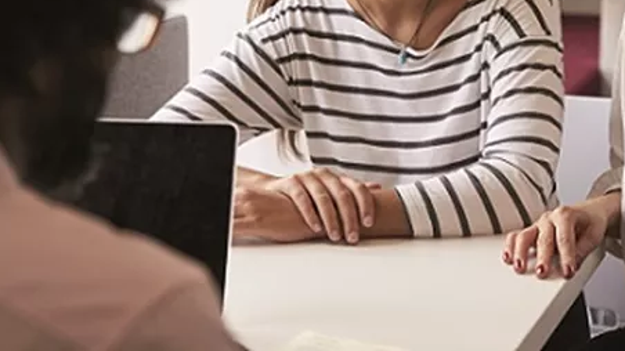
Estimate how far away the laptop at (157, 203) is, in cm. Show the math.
Edge pixels: (222, 124), (222, 300)
Real size ~ 16.0 cm
Size in the image = 300 - 124 = 176 px
Focal length ~ 1980 px
Distance from the camera = focal length * real size / size in the image = 1980 * 16.0 / 176 = 180.0 cm
